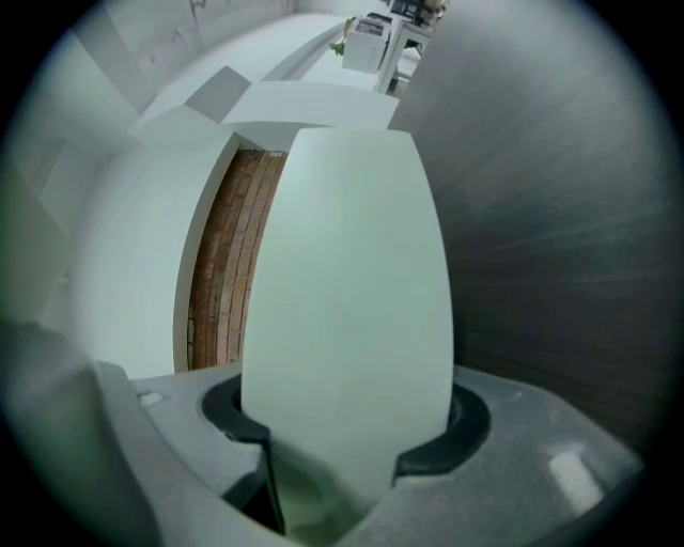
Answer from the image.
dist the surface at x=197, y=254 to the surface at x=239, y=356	52.3 centimetres
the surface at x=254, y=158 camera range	70.1 centimetres
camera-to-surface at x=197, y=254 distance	62.0 centimetres
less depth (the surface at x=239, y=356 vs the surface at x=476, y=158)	The surface at x=476, y=158
